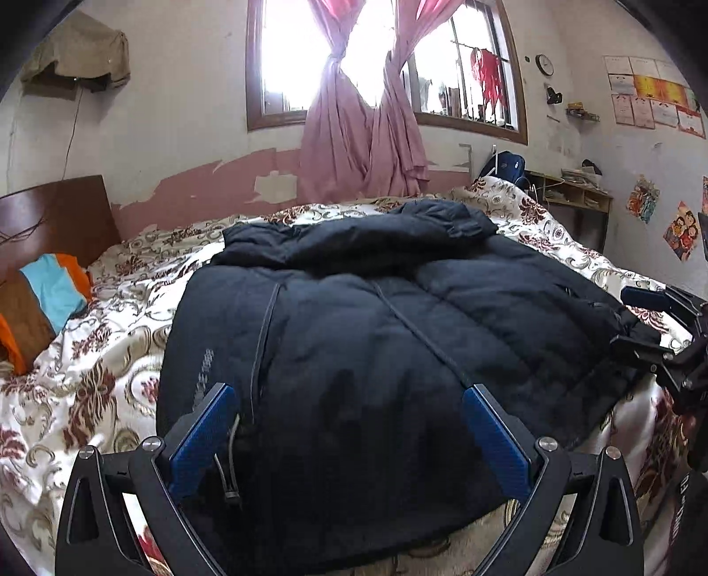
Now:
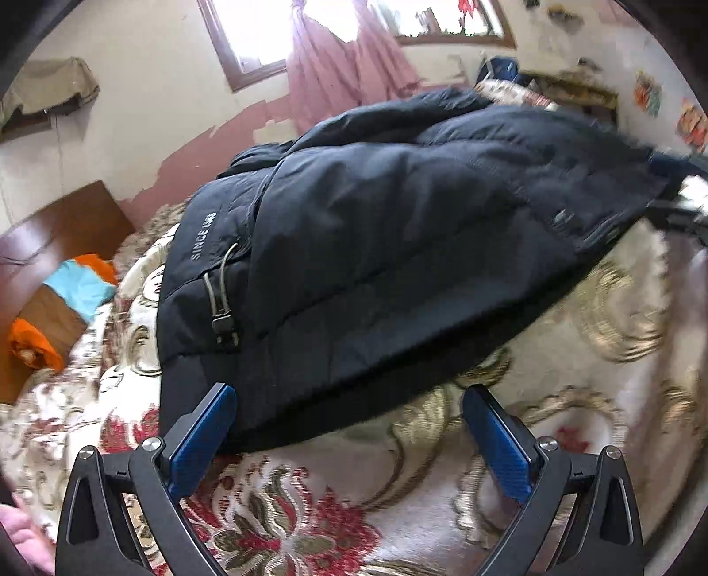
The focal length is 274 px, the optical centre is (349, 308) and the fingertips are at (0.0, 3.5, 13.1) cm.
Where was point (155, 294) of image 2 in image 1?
[146, 399]
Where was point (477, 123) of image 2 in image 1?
[478, 295]
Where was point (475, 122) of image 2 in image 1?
[477, 291]
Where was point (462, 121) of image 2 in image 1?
[464, 274]
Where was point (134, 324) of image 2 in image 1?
[119, 420]
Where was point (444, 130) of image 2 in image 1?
[445, 278]
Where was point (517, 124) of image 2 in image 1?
[515, 314]
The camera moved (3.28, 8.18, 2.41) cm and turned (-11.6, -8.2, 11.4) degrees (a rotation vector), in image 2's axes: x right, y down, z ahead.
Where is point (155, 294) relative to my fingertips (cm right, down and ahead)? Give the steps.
Match in image 1: (146, 399)
Lens distortion: too large to triangulate
Estimated depth ~ 19.6 cm
Right of the camera ~ -16.9 cm
Down from the camera ~ -1.2 cm
Offset = (right, down, depth) - fingertips = (-16.9, -1.2, 19.6) - (0.0, 3.5, 13.1) = (-16.9, -4.7, 6.5) cm
Between the fingers? no
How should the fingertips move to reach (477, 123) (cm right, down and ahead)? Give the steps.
Match in image 1: (478, 295)
Lens distortion: too large to triangulate
Estimated depth ~ 18.7 cm
Right of the camera ~ 11.7 cm
Down from the camera ~ -16.8 cm
Offset = (right, down, depth) - fingertips = (11.7, -16.8, 18.7) - (0.0, 3.5, 13.1) = (11.7, -20.3, 5.6) cm
Between the fingers? no
